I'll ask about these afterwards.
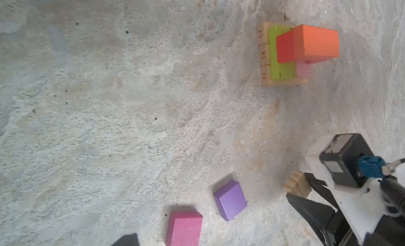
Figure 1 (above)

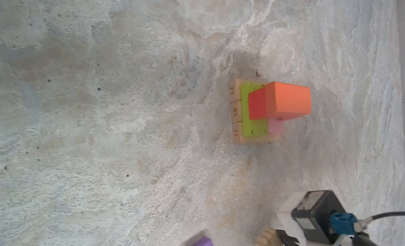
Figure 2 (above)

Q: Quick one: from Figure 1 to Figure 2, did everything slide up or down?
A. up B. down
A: B
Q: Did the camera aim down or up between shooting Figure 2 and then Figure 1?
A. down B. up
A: A
